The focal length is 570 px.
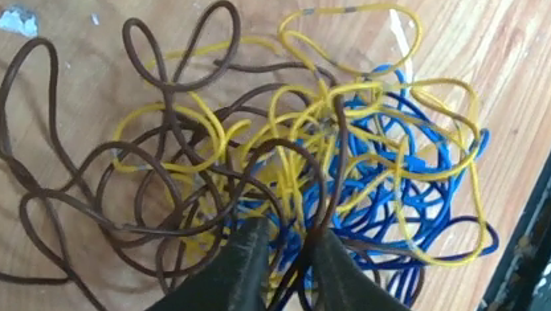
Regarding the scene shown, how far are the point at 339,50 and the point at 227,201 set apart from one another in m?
0.071

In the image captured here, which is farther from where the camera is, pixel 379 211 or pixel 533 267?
pixel 533 267

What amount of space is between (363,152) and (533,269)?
0.528 feet

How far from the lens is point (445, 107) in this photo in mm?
234

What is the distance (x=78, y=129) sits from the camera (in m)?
0.164

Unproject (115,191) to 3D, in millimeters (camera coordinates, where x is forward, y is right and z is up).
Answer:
(171, -47, -11)

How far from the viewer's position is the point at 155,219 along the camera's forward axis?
178mm

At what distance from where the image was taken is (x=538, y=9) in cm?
26.3

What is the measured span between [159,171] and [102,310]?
0.045 metres

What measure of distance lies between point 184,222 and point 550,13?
20.2 centimetres

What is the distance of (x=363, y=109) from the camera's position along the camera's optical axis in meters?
0.194

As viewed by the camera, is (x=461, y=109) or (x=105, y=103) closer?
(x=105, y=103)

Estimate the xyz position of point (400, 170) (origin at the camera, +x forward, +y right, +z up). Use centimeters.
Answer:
(19.7, 4.3, -0.5)

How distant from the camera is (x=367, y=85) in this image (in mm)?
199

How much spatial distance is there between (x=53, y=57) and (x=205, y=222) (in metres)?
0.062

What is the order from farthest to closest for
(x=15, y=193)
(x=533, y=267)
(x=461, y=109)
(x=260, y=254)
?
(x=533, y=267) → (x=461, y=109) → (x=15, y=193) → (x=260, y=254)

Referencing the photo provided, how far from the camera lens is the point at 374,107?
0.197 m

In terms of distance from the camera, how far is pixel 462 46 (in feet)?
0.786

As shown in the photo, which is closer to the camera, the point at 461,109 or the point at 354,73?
the point at 354,73

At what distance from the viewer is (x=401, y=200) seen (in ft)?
0.676

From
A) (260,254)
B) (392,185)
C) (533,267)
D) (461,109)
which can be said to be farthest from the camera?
(533,267)

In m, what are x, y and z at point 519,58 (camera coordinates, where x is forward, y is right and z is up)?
(0.260, 0.112, 0.044)

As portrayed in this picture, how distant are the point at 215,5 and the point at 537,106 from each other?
17.2 centimetres
